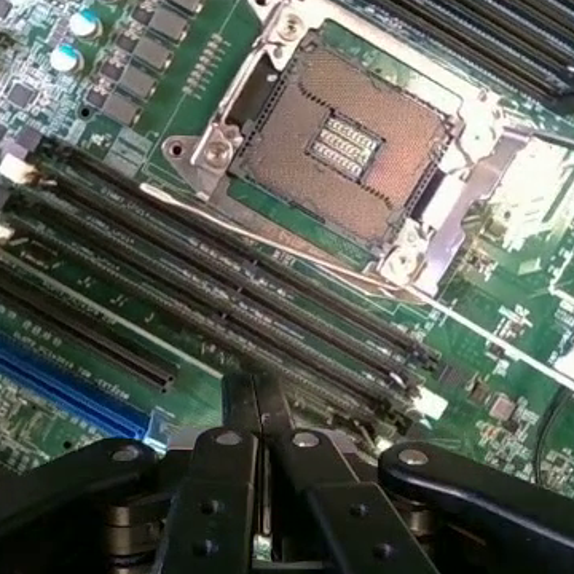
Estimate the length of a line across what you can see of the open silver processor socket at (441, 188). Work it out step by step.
True span ≈ 7.1 cm
Endpoints: (392, 287), (490, 91)
Span in the image = √((490 - 392)² + (287 - 91)²) = 219 px
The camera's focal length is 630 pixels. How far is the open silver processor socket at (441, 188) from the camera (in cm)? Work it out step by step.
Depth = focal length · true span / span in the image = 630 · 7.1 / 219 = 20.4 cm
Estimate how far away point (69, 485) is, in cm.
9.4
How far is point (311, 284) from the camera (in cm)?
20.6
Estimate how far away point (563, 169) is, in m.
0.205
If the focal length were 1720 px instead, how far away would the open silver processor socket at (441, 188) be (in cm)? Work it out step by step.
Depth = focal length · true span / span in the image = 1720 · 7.1 / 219 = 55.8 cm
